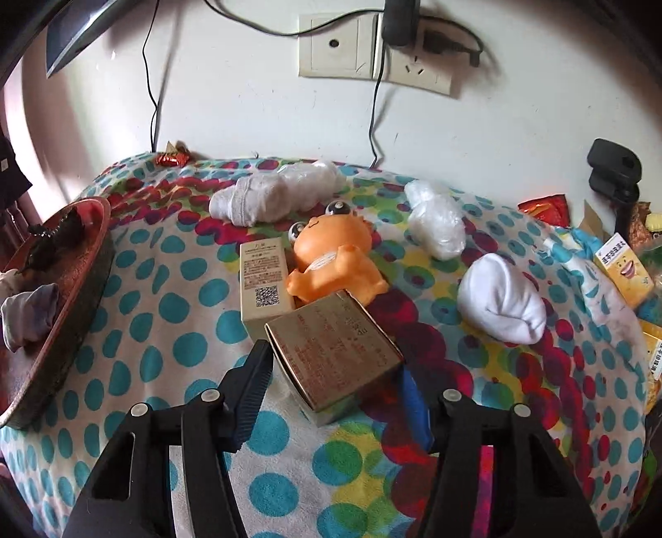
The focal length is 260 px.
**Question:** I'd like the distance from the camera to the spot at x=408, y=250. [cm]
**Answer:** 20.3 centimeters.

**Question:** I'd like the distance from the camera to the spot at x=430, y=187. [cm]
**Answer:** 20.0 centimeters.

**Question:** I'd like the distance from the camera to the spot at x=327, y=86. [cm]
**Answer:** 23.2 centimeters.

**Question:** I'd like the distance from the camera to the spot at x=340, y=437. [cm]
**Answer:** 11.3 centimeters.

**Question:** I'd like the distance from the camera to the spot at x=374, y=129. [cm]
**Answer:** 26.2 centimeters.

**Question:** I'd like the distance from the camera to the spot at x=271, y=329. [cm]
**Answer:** 10.1 centimeters.

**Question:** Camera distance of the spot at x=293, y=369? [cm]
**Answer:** 9.1 centimeters.

